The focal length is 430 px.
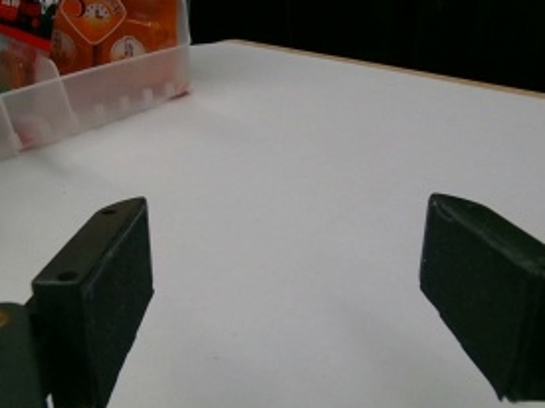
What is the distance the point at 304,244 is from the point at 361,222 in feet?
0.12

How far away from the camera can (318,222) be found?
242 millimetres

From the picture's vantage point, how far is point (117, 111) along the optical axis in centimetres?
38.5

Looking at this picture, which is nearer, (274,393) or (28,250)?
(274,393)

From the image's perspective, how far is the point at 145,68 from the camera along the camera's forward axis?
38.5 centimetres

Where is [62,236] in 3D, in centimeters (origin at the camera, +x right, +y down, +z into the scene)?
(-12.1, 1.9, 24.1)

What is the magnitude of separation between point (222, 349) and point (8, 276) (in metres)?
0.12

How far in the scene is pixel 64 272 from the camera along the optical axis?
0.07 meters

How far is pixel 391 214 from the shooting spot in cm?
24.6

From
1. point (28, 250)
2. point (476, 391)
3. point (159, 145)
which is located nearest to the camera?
point (476, 391)

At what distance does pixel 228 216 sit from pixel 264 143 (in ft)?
0.33

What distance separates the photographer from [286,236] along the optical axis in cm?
23.3

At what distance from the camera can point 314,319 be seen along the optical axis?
0.18m

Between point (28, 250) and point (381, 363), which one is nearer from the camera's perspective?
point (381, 363)

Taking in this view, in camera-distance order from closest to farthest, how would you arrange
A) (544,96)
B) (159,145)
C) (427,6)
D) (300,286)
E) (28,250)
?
(300,286), (28,250), (159,145), (544,96), (427,6)

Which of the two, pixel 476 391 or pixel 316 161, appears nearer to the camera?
pixel 476 391

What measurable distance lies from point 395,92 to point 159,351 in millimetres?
332

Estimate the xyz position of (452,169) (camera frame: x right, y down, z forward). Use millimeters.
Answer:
(117, -23, 286)

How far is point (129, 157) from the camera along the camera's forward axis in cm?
32.4

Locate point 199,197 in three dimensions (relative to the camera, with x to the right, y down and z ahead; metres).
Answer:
(-0.046, -0.004, 0.270)

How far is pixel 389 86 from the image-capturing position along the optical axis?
42.7cm

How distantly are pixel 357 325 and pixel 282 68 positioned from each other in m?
0.38

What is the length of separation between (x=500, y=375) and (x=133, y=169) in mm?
275
